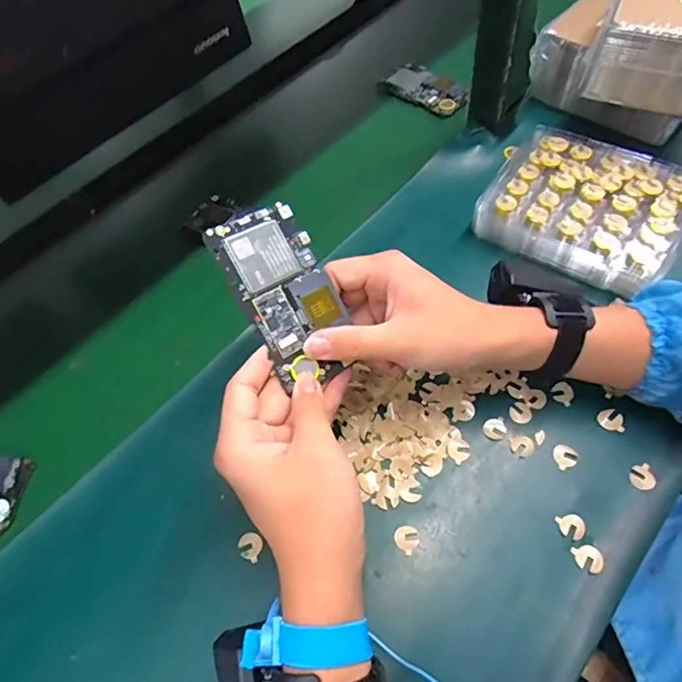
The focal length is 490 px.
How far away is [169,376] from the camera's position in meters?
0.49

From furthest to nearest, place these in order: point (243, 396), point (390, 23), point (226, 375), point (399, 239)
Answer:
point (390, 23) → point (399, 239) → point (226, 375) → point (243, 396)

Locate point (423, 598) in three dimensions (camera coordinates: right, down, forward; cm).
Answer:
(5.7, 17.7, 33.8)

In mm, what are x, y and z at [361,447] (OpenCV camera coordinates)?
(17, 86, 396)

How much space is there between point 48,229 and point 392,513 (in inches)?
23.83

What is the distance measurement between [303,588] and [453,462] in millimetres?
165

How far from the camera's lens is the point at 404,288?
1.093ft

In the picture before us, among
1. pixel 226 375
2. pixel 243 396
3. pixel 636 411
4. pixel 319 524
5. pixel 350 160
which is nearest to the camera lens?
pixel 319 524

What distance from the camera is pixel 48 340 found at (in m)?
0.69

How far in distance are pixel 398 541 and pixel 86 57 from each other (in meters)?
0.61

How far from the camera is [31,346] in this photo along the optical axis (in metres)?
0.68

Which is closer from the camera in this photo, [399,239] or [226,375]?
[226,375]

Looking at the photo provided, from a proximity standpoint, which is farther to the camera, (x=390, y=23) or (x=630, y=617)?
(x=390, y=23)

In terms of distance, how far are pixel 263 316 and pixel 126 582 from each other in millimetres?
223

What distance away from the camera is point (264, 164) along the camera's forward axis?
858 millimetres

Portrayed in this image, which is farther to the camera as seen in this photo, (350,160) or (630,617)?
(350,160)

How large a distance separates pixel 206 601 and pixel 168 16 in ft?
2.02

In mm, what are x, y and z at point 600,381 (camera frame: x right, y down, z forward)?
(195, 31, 370)

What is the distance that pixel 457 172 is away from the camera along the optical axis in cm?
54.5

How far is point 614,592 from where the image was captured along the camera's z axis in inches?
12.96

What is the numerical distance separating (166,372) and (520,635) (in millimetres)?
377

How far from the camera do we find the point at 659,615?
448mm

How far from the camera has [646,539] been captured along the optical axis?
1.127 feet
